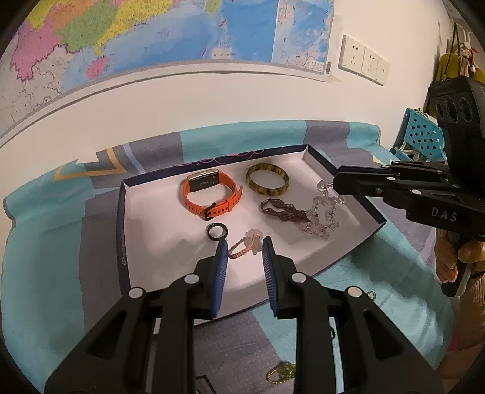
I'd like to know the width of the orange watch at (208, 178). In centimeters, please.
Just about 6.8 cm.
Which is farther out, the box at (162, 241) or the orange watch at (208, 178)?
The orange watch is the farther one.
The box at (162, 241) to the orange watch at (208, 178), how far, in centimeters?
Close to 9.7 cm.
